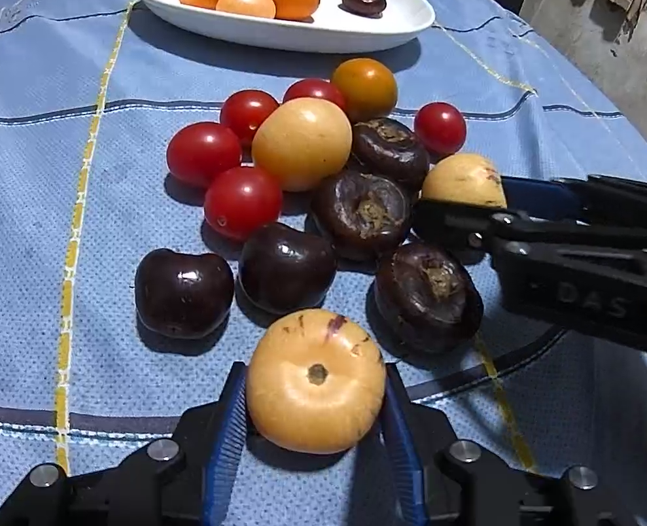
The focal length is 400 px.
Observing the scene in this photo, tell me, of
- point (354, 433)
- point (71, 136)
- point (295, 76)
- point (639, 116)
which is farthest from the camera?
point (639, 116)

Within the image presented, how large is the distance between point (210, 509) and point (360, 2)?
1.222ft

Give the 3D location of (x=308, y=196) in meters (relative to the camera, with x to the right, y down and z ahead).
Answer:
(-0.007, -0.029, 0.177)

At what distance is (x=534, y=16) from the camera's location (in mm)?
1345

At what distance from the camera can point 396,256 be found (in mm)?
144

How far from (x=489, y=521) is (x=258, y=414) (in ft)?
0.217

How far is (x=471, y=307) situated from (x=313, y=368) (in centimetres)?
6.6

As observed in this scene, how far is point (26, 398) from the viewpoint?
0.336 ft

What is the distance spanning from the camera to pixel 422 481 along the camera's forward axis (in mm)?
69

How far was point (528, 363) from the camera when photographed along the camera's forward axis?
0.152 meters

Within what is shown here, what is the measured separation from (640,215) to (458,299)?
0.315 feet

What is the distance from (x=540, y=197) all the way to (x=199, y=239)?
15.3 centimetres

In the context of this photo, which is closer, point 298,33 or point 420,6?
point 298,33

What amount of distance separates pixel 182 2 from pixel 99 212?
204 mm

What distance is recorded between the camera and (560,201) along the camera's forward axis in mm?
163

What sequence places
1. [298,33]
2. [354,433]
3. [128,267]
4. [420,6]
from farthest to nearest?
[420,6] → [298,33] → [128,267] → [354,433]

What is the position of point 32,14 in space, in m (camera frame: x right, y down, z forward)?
(-0.276, -0.244, 0.254)

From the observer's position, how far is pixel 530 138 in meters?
0.244

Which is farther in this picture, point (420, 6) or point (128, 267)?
point (420, 6)

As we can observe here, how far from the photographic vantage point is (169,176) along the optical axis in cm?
16.8

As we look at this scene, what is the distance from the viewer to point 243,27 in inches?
8.29

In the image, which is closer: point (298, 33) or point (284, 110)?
point (284, 110)

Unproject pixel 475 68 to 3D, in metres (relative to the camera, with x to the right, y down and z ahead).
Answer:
(0.140, -0.179, 0.320)
